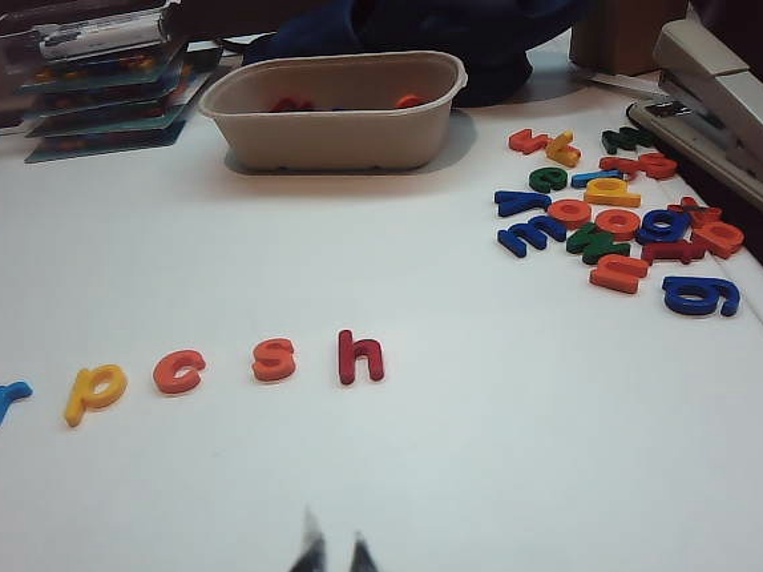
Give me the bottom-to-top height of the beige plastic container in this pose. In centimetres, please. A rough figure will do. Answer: ~5 cm
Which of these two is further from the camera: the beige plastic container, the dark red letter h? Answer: The beige plastic container
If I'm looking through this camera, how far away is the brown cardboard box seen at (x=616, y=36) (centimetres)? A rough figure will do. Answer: ~48 cm
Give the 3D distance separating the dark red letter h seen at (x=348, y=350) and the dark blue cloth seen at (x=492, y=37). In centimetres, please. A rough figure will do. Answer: ~30 cm
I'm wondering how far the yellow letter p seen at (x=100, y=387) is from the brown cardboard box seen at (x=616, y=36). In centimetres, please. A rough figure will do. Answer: ~45 cm
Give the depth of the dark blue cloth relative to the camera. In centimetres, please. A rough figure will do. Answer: ~46 cm
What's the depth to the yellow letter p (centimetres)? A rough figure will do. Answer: ~29 cm
